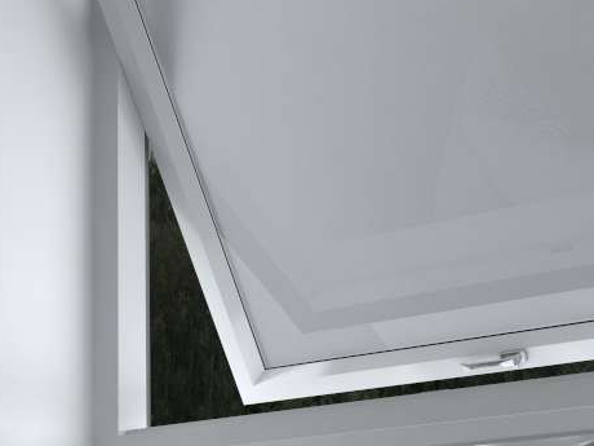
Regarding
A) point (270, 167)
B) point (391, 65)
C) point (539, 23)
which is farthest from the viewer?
point (270, 167)

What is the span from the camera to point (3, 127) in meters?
2.17

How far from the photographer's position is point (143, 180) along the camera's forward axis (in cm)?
237

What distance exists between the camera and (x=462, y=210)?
2.14 m

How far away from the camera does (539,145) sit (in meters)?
2.03

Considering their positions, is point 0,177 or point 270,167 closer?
point 0,177

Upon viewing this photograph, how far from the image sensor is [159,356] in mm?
7758

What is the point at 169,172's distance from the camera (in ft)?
7.87

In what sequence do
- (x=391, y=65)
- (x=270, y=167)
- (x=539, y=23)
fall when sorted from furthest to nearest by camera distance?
(x=270, y=167) → (x=391, y=65) → (x=539, y=23)

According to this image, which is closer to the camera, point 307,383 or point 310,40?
point 310,40

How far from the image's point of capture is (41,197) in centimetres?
221

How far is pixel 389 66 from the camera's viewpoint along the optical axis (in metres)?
2.12

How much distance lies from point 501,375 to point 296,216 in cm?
423

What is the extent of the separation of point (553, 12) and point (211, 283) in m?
0.93

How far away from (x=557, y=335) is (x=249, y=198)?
69cm

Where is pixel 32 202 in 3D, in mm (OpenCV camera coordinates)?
(-490, -37, 2192)

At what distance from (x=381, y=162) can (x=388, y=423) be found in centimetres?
56

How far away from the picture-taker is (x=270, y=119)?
2282 mm

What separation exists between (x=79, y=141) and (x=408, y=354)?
0.78 meters

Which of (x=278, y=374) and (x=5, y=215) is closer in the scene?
(x=5, y=215)

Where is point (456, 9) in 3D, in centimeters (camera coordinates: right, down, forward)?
(28, -38, 203)

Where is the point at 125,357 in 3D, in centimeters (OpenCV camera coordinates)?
(-33, 26, 222)

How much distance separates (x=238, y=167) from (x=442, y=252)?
1.52ft
